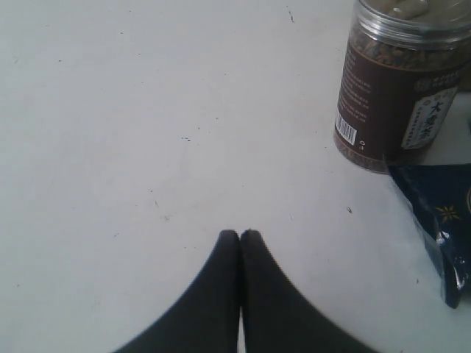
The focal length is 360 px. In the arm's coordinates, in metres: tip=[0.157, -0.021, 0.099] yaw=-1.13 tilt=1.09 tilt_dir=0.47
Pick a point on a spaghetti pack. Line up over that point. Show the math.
Spaghetti pack: pixel (442, 229)
Going straight down, the gripper lands at: (245, 350)
Offset right in the picture: about 0.115 m
Offset up in the picture: about 0.056 m
Picture right, in the arm's axes = (cos(yaw), sin(yaw)) = (cos(-1.13), sin(-1.13)) = (0.427, -0.904)
Picture up, in the arm's axes = (-sin(yaw), cos(yaw)) = (0.904, 0.427)
Move = offset right * picture right + offset up * picture up = 0.115 * (0.427, -0.904) + 0.056 * (0.904, 0.427) = (0.100, -0.080) m
New position = tip + move = (0.157, -0.021) + (0.100, -0.080) = (0.257, -0.101) m
Length of the move = sqrt(0.100^2 + (-0.080)^2) = 0.128 m
Lined up to begin with (within 0.02 m)? 0.128 >= 0.02, so no
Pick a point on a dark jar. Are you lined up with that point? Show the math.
Dark jar: pixel (400, 88)
Going straight down, the gripper lands at: (245, 350)
Offset right in the picture: about 0.095 m
Offset up in the picture: about 0.120 m
Picture right, in the arm's axes = (cos(yaw), sin(yaw)) = (cos(-1.13), sin(-1.13)) = (0.427, -0.904)
Picture up, in the arm's axes = (-sin(yaw), cos(yaw)) = (0.904, 0.427)
Move = offset right * picture right + offset up * picture up = 0.095 * (0.427, -0.904) + 0.120 * (0.904, 0.427) = (0.149, -0.035) m
New position = tip + move = (0.157, -0.021) + (0.149, -0.035) = (0.306, -0.056) m
Length of the move = sqrt(0.149^2 + (-0.035)^2) = 0.153 m
Lined up (within 0.02 m)? 0.153 >= 0.02, so no
